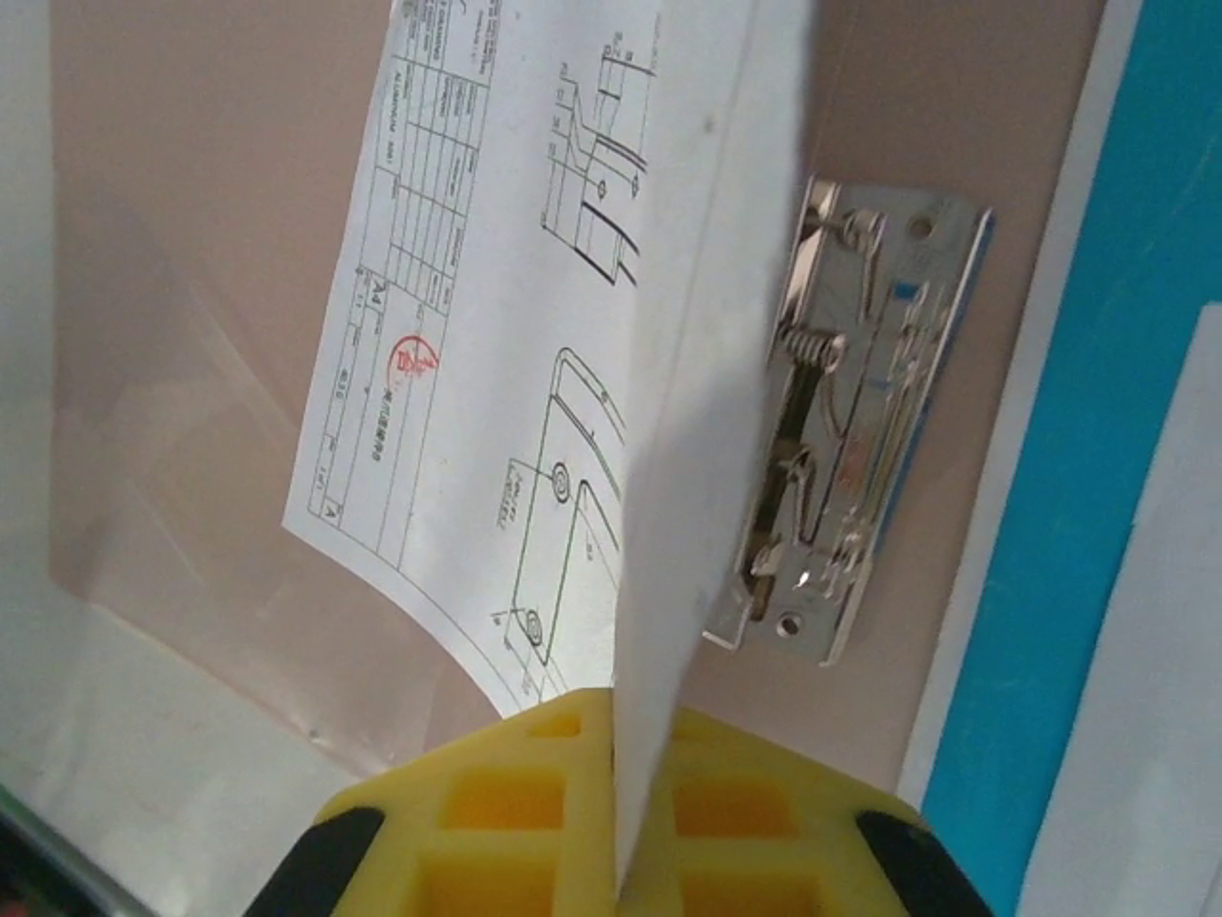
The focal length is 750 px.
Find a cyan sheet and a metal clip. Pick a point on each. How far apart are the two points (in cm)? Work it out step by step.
Cyan sheet: at (1072, 574), depth ≈ 14.4 cm
Metal clip: at (852, 423), depth ≈ 15.7 cm
Difference across the image ≈ 4.9 cm
Depth difference = 15.7 - 14.4 = 1.3 cm
Total distance = √(difference across the image² + depth difference²) = √(4.9² + 1.3²) = 5.1 cm
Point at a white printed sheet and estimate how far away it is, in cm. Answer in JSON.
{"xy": [499, 342], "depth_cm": 18.9}
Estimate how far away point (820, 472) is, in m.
0.162
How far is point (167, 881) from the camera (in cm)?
31.1
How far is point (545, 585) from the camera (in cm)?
19.5
